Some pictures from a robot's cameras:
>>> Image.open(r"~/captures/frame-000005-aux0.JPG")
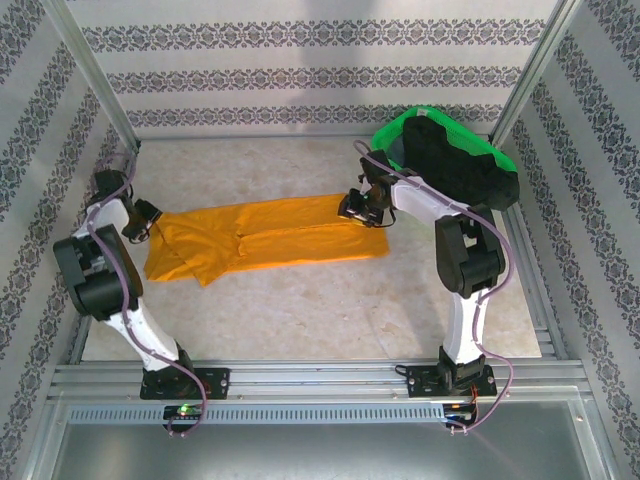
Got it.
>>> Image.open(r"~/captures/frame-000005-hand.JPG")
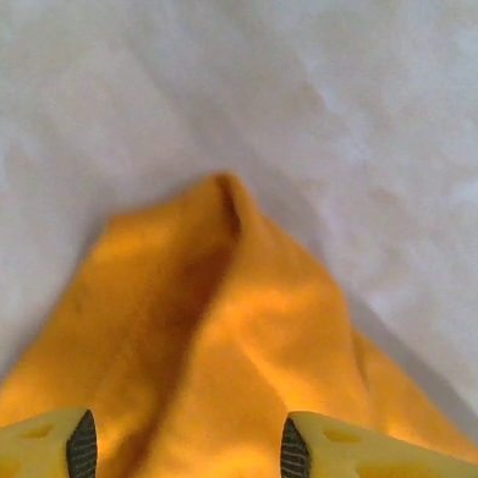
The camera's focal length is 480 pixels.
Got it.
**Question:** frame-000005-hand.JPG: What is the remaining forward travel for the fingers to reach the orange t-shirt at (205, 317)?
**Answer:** Looking down the gripper's axis, the fingertips are behind the orange t-shirt at (205, 317) by 0.038 metres.

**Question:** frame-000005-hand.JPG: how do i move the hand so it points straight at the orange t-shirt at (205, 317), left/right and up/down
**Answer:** Aiming the tool tip at the orange t-shirt at (205, 317) without moving forward requires 0.004 metres right and 0.002 metres up.

